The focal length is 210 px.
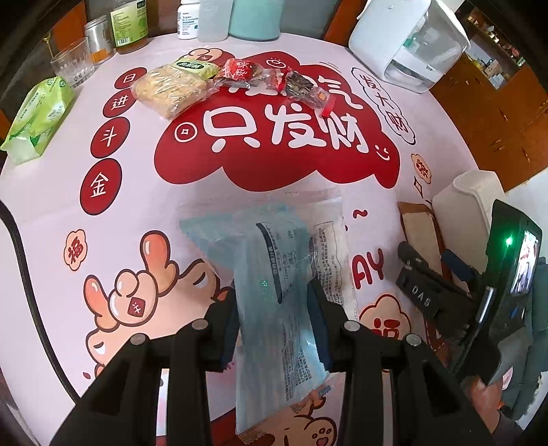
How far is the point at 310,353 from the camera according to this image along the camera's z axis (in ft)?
0.40

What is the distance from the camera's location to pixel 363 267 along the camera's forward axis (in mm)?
193

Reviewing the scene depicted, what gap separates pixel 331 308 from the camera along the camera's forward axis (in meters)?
0.09

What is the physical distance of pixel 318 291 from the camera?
10.3 centimetres

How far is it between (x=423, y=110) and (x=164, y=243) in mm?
603

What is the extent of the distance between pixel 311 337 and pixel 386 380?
0.458 ft

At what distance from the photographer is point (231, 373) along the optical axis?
14.0cm

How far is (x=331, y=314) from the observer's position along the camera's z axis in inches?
3.37

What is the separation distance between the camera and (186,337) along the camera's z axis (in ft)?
0.22

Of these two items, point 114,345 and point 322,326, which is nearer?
point 322,326

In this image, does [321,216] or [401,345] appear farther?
[321,216]

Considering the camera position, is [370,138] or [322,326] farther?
[370,138]

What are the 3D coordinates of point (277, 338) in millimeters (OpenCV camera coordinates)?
(3, 61, 112)

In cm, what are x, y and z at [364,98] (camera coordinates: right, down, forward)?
(16.4, -23.8, 29.2)

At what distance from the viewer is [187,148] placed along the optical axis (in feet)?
0.61

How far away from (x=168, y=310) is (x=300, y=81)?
306 mm

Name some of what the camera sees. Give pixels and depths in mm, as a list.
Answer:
- bench cloth (274, 130): 217 mm
- pale blue snack packet (274, 273): 116 mm

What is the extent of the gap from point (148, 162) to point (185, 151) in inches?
1.59
